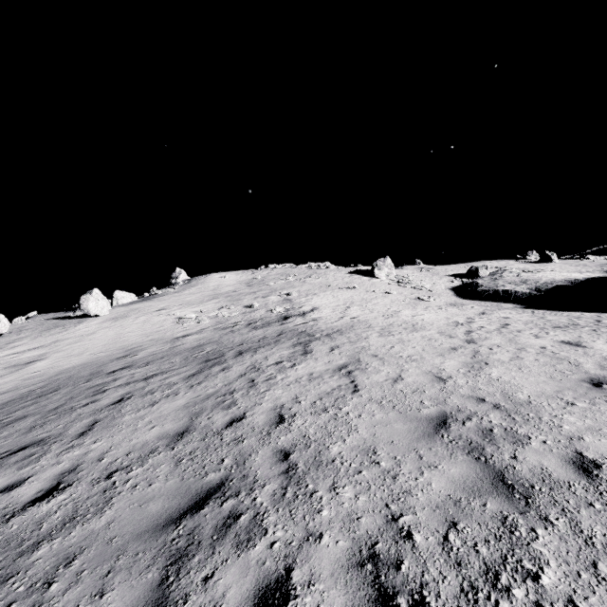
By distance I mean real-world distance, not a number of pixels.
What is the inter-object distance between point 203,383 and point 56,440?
143 inches

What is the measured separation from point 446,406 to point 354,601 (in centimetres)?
427

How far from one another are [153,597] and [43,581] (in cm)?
152

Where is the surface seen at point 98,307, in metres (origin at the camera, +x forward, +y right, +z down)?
(26.89, -18.19, 0.38)

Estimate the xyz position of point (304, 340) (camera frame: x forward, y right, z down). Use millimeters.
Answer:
(13750, 64, 1654)

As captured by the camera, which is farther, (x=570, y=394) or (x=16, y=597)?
(x=570, y=394)

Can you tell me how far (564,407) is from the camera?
554cm

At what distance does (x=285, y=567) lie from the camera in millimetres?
3035

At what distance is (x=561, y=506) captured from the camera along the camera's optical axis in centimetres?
330

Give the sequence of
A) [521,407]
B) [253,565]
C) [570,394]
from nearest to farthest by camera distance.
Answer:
[253,565] → [521,407] → [570,394]

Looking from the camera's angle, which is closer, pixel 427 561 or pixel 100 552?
pixel 427 561

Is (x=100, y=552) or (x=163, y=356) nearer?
(x=100, y=552)

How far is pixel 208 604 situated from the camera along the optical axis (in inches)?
110

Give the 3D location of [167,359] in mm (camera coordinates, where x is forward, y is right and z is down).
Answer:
(13508, -6057, 2512)

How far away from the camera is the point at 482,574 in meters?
2.69

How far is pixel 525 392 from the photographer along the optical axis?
641cm

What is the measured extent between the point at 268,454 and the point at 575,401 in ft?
19.1

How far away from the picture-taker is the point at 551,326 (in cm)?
1523

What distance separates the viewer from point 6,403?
1099 cm

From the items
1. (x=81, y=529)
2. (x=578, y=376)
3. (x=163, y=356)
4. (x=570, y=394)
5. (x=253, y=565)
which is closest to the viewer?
(x=253, y=565)

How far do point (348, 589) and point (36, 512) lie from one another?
5.04 meters

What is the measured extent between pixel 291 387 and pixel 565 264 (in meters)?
72.6

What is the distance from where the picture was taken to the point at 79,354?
17641 millimetres
